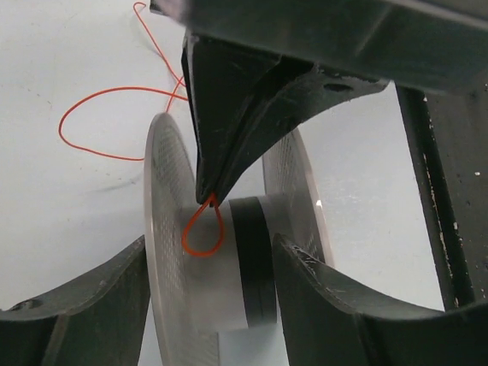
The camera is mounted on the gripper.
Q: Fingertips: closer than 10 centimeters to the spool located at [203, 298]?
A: Yep.
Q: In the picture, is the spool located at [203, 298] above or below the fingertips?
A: Below.
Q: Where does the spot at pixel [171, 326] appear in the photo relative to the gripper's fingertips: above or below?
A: Below.
